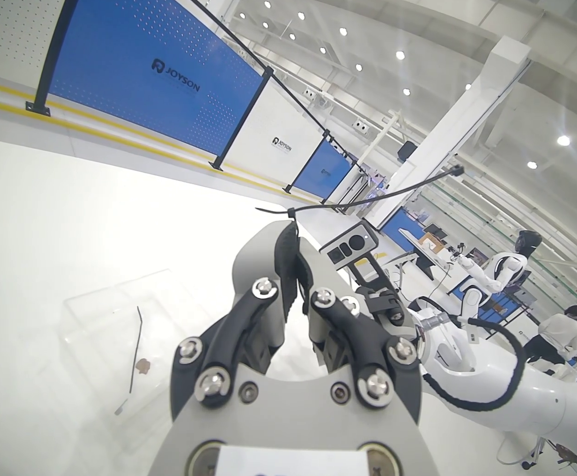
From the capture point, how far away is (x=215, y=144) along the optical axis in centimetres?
237.7

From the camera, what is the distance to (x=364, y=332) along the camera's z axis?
73 mm

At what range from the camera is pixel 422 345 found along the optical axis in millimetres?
221

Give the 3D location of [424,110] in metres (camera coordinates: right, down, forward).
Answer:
(3.123, -2.943, 4.827)

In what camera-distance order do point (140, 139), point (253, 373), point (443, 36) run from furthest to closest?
point (443, 36)
point (140, 139)
point (253, 373)

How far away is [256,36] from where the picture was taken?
471.8 cm

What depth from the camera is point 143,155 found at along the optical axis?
1.822m

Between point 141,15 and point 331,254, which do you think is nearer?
point 331,254

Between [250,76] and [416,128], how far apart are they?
14.815 ft

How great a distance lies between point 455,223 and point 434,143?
2488 millimetres

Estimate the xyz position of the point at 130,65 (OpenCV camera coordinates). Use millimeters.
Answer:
(-1137, -1238, 1499)

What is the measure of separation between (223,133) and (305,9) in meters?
4.436

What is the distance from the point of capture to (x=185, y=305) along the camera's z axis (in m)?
0.263

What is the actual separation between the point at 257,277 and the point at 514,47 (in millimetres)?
4564

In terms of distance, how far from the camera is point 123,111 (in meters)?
1.693

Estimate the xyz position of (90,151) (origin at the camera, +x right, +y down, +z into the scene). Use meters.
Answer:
(-1.310, -0.569, 1.406)

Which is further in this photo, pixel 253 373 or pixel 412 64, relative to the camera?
pixel 412 64

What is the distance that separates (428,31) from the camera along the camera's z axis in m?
3.444

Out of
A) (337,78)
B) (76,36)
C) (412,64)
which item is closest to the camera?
(76,36)

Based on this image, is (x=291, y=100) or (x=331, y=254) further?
(x=291, y=100)

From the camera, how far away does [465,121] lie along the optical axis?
316.2cm

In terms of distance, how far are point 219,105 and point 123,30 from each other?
0.874 meters

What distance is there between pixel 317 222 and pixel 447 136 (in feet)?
8.256
